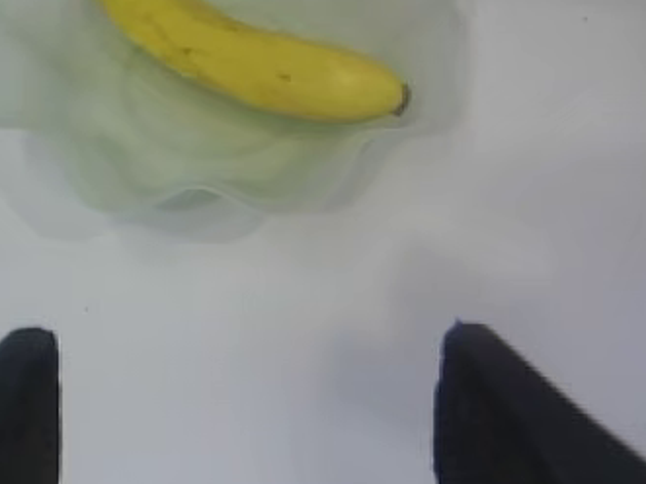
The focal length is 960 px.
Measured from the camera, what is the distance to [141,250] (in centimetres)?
40.7

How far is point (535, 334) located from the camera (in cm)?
39.0

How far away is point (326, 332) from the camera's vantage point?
1.278 ft

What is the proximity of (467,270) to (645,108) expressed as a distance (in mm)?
118

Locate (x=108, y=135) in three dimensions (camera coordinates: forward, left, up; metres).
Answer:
(0.430, 0.098, 0.048)

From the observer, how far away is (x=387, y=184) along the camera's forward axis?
42.4cm

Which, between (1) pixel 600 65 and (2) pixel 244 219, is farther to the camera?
(1) pixel 600 65

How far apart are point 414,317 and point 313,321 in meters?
0.040

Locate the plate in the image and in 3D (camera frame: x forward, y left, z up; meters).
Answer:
(24,57), at (0.412, 0.133, 0.082)

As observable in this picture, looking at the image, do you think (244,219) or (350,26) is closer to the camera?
(244,219)

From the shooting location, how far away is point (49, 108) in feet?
1.346

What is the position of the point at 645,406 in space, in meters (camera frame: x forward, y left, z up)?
(0.377, -0.117, -0.059)

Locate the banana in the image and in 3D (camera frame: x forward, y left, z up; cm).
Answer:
(192, 28), at (41.3, 5.7, 9.4)

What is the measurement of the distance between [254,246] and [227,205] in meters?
0.024

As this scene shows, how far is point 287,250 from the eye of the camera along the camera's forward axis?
1.336 ft

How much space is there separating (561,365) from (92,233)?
0.647 feet

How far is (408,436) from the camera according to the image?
0.370 metres

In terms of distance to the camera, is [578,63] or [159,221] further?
[578,63]

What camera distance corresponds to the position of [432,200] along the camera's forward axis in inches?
16.55
